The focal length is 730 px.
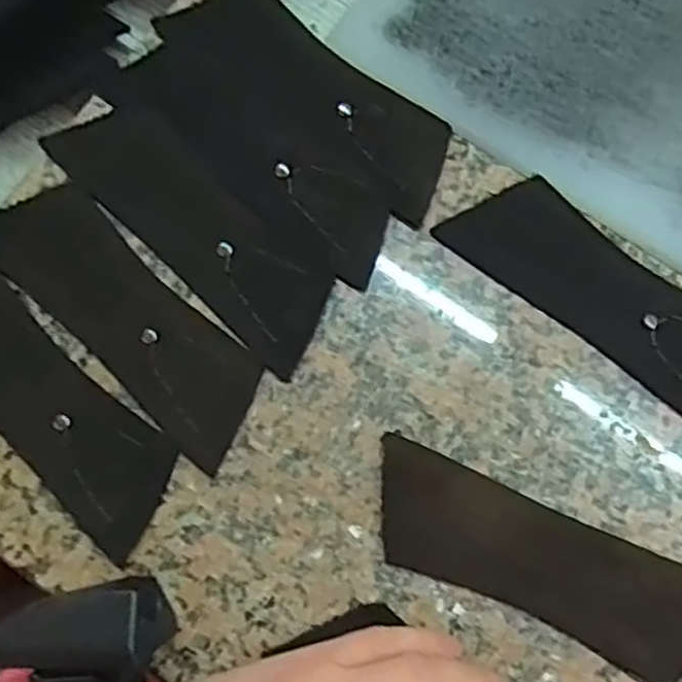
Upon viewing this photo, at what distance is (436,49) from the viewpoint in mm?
387

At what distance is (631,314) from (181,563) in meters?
0.240

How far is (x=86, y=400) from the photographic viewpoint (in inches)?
13.95

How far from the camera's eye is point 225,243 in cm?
36.6

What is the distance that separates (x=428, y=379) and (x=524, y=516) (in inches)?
3.08

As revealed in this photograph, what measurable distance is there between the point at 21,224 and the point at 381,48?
7.87 inches

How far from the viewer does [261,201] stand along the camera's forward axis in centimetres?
37.3

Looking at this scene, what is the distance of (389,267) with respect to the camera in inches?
14.26

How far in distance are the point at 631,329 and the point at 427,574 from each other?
15.1 centimetres

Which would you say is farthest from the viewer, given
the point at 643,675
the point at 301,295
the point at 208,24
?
the point at 208,24

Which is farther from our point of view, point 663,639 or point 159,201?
point 159,201

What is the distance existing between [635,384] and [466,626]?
0.138m

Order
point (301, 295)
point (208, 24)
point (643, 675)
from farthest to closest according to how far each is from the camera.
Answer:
1. point (208, 24)
2. point (301, 295)
3. point (643, 675)

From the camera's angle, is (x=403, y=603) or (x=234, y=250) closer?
(x=403, y=603)

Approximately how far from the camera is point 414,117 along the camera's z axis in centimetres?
38.1

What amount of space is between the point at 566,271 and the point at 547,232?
22mm

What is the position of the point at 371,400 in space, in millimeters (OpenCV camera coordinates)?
(16, 29, 345)

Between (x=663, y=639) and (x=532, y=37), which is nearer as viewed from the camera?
(x=663, y=639)

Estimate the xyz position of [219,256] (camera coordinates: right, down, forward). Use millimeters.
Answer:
(-56, -39, 365)

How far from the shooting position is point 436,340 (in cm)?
35.0

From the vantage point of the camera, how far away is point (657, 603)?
302 mm

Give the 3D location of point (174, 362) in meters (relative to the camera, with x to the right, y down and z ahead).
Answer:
(-0.077, 0.012, 0.357)

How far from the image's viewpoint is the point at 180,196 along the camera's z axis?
37.4cm
